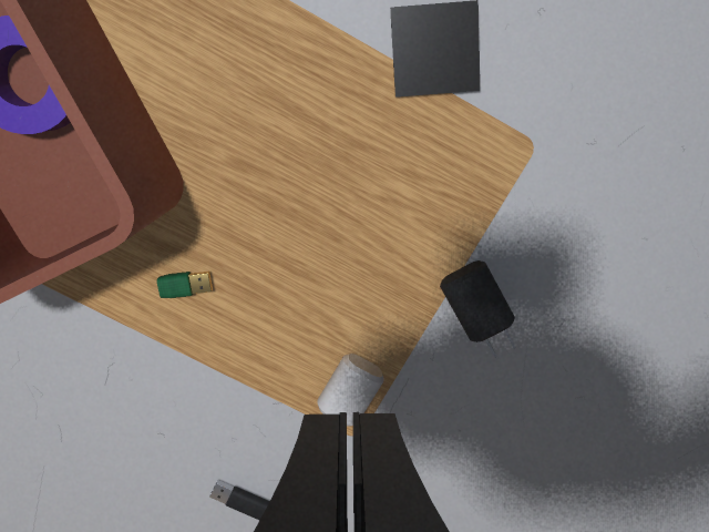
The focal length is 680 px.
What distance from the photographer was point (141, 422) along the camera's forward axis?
446 mm

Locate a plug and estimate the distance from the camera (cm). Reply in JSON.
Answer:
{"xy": [350, 387], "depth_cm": 41.0}

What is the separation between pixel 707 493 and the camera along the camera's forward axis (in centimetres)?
45.3

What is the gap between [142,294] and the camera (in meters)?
0.421

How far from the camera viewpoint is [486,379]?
0.434 metres

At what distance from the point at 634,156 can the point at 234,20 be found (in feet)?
0.790

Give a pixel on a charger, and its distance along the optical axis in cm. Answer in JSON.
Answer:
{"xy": [478, 303], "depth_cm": 39.9}

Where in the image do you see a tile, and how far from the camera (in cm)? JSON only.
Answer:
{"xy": [435, 48], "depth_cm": 37.5}

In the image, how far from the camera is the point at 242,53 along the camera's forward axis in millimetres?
381

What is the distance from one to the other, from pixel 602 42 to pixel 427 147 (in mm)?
112

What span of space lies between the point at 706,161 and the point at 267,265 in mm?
265

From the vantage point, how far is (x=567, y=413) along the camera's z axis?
1.441 ft

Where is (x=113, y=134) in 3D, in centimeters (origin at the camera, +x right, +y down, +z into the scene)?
(-11.7, -6.3, 32.9)

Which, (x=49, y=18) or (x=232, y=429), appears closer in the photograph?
(x=49, y=18)

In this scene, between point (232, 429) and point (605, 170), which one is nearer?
point (605, 170)

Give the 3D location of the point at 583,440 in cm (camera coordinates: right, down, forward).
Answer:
(14.9, 11.4, 44.4)

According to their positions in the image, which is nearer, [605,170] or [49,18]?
[49,18]

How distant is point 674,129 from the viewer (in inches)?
15.35

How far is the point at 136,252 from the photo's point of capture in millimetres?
414

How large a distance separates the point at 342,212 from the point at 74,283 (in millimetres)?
172

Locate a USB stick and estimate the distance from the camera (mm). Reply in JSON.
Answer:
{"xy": [184, 284], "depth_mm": 408}
